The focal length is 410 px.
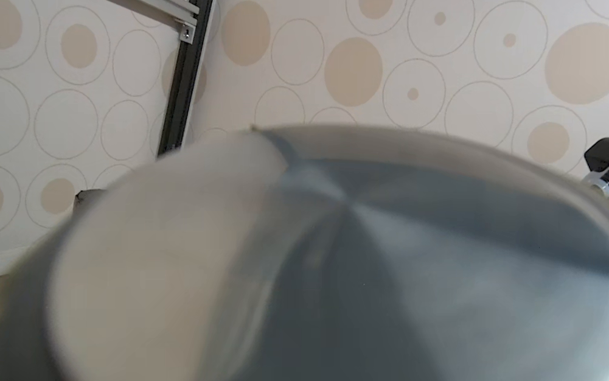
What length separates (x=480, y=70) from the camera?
64.3cm

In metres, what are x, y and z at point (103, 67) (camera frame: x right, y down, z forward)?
(-0.316, -0.178, 0.705)

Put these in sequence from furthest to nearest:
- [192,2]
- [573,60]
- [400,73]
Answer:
[192,2]
[400,73]
[573,60]

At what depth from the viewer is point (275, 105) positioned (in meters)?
0.793

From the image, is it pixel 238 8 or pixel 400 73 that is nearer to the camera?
pixel 400 73

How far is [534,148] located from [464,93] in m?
0.135

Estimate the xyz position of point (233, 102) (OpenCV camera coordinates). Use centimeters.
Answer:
(-13.3, -15.3, 82.9)

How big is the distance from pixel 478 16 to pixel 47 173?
2.307 feet

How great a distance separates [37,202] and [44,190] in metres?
0.020

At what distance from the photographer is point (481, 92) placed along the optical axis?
0.645m

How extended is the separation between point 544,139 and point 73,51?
2.345 feet

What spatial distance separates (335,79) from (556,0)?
348mm

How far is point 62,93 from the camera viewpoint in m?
0.661

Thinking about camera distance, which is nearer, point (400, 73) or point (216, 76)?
point (400, 73)

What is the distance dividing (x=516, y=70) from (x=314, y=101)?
0.334 meters

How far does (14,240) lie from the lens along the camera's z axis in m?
0.660

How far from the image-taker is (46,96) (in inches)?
25.17

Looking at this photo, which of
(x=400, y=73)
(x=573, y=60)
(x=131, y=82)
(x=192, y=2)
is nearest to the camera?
(x=573, y=60)

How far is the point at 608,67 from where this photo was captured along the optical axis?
22.62 inches

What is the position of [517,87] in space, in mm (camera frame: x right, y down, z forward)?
(328, -145, 623)

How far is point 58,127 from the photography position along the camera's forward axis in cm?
66.9

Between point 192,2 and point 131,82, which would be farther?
point 192,2

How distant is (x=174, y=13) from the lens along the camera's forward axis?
2.498 feet
